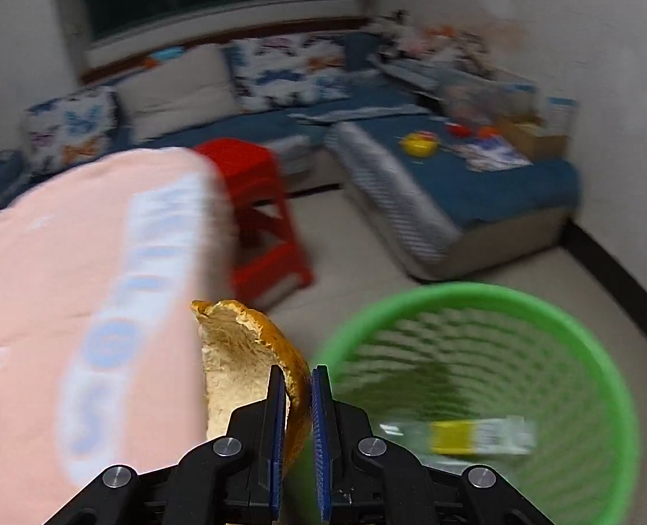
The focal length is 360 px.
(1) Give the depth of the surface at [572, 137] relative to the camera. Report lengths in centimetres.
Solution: roughly 109.8 cm
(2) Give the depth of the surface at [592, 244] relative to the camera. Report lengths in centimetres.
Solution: roughly 113.6 cm
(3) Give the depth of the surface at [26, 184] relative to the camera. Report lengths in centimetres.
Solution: roughly 140.9 cm
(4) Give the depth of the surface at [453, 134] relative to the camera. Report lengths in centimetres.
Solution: roughly 127.8 cm
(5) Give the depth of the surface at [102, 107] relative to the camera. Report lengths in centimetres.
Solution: roughly 151.8 cm
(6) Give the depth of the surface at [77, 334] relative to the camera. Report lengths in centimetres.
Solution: roughly 25.0 cm
